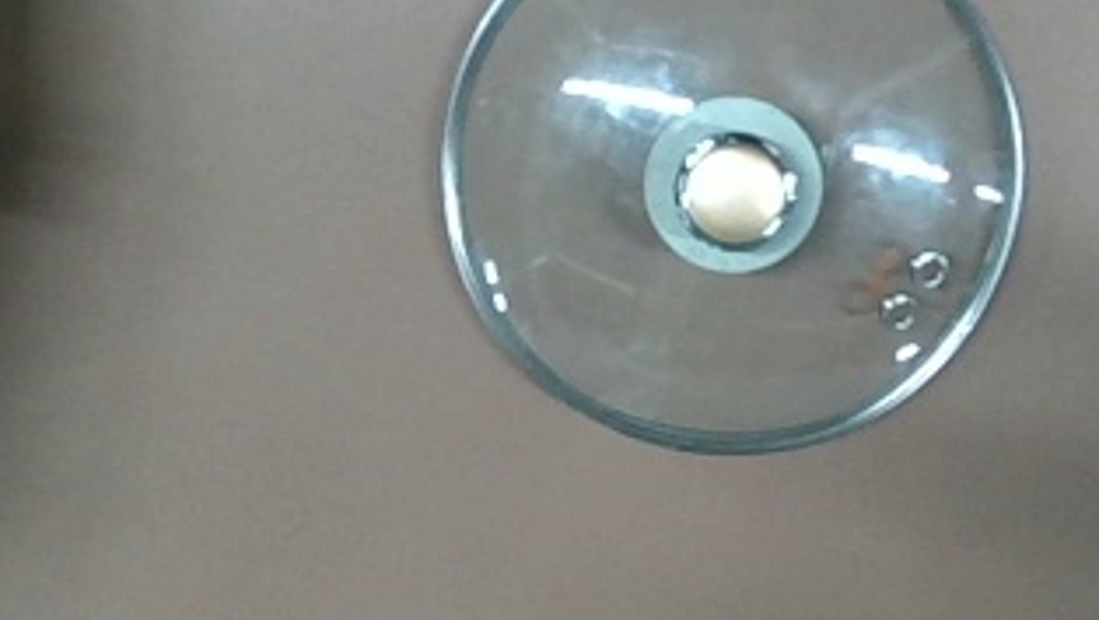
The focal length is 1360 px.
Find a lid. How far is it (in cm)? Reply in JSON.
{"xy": [736, 166], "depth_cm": 51.1}
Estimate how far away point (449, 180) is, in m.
0.578
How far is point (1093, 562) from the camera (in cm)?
59.2
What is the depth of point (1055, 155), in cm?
56.8
